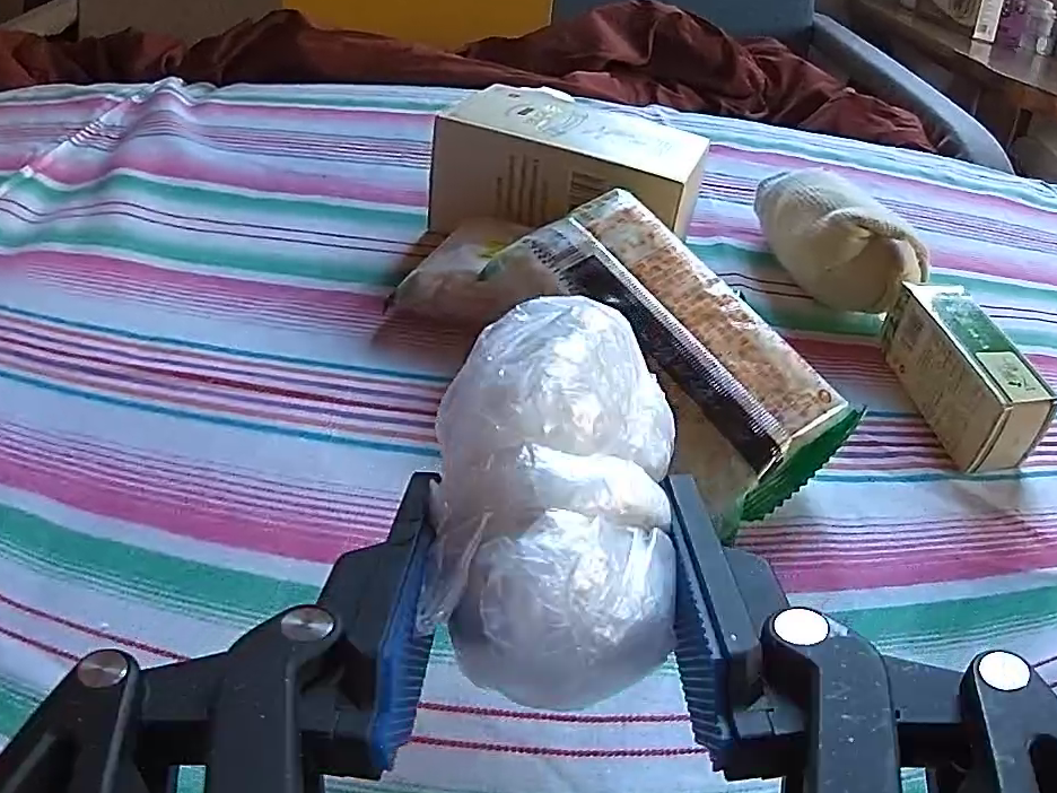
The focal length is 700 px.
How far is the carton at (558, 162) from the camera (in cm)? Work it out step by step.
Actual size ≈ 10.4 cm
Opposite edges: (430, 159), (705, 166)
Size in pixels = √((705 − 430)² + (166 − 159)²) = 275 px
Distance = focal length × actual size ÷ size in pixels = 700 × 10.4 ÷ 275 = 26.5 cm
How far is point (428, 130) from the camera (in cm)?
36.3
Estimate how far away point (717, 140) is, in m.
0.402
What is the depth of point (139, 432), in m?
0.166
